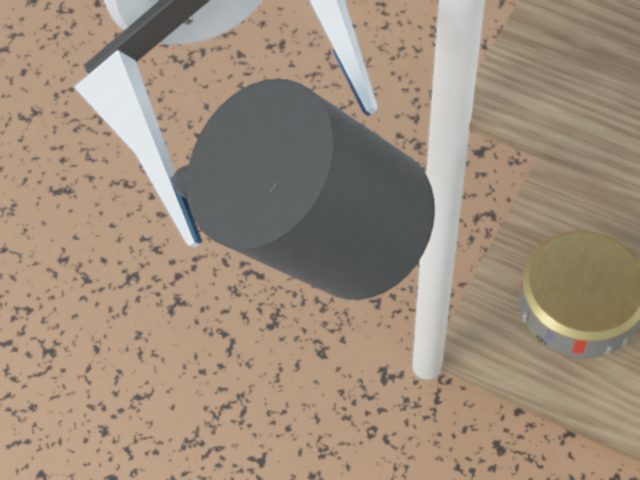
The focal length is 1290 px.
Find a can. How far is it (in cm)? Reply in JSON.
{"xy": [581, 294], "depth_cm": 86.3}
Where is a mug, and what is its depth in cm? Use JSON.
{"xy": [308, 191], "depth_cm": 47.1}
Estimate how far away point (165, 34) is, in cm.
60.3
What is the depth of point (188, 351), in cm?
89.6
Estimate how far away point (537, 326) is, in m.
0.87
